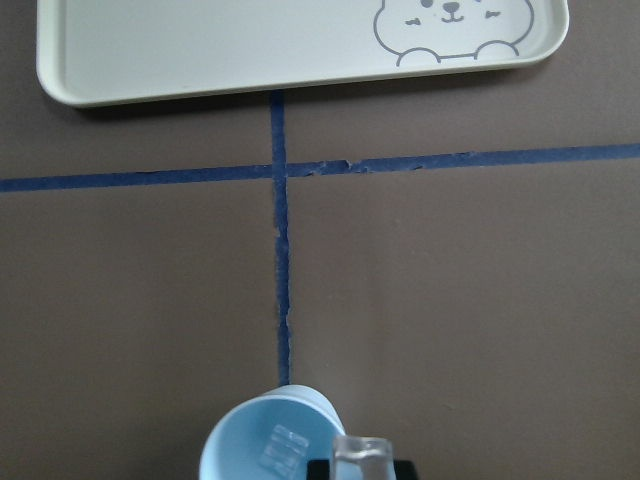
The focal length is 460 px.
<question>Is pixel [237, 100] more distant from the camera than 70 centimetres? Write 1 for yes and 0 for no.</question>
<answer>0</answer>
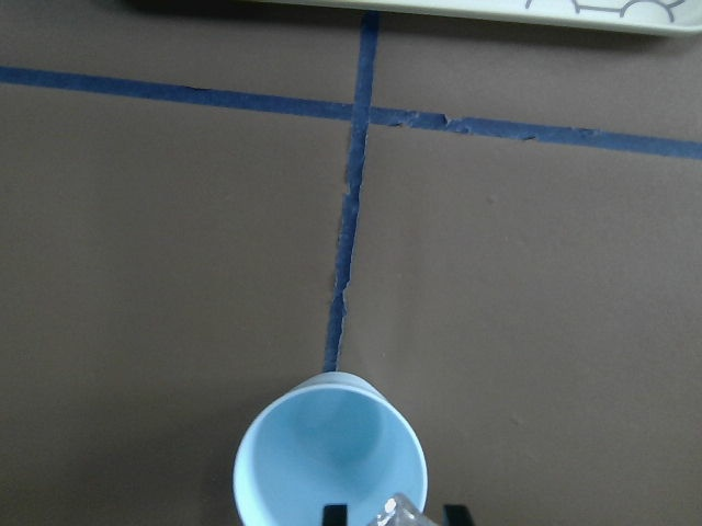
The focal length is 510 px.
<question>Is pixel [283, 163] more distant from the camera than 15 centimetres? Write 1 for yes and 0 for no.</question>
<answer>1</answer>
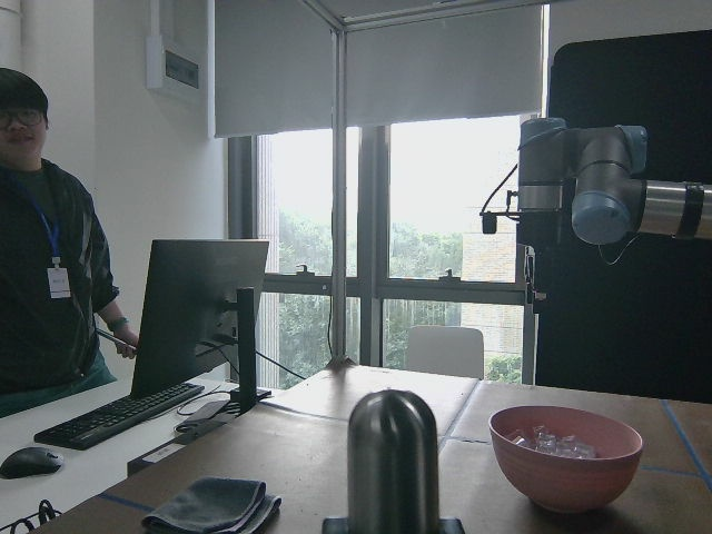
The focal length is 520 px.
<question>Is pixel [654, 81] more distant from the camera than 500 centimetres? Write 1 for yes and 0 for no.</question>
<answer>0</answer>
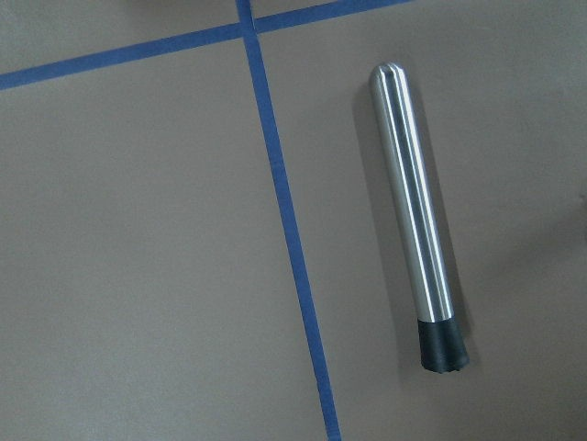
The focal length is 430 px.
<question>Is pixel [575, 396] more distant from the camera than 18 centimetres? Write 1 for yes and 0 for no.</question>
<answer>1</answer>
